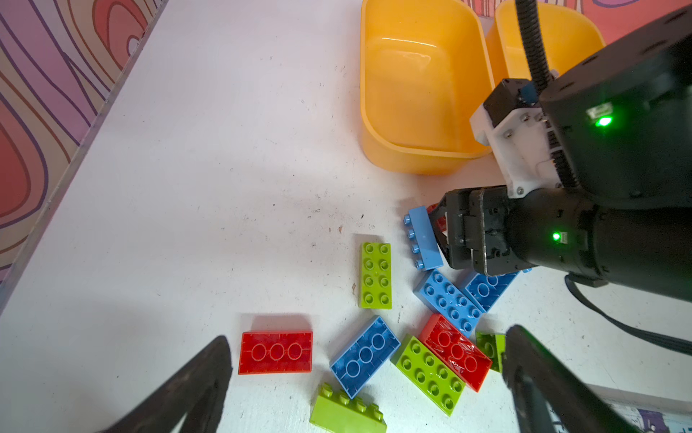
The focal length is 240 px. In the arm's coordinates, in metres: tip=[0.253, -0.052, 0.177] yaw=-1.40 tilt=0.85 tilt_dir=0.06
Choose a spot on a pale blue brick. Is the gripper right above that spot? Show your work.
Pale blue brick: at (423, 238)
Spot straight below the gripper: (325, 330)
Gap right in the picture ≈ 0.103 m
Gap up in the picture ≈ 0.085 m
Picture right, in the arm's axes = (cos(yaw), sin(yaw)) = (cos(-1.40), sin(-1.40)) = (0.170, -0.985)
Picture up, in the arm's axes = (-sin(yaw), cos(yaw)) = (0.985, 0.170)
Move = gap right * picture right + gap up * picture up = 0.103 * (0.170, -0.985) + 0.085 * (0.985, 0.170) = (0.101, -0.087) m
Target = tip + move = (0.253, -0.052) + (0.101, -0.087) = (0.354, -0.139) m
Distance to move = sqrt(0.101^2 + (-0.087)^2) = 0.133 m
Lined up (within 0.02 m)? 0.133 >= 0.02, so no
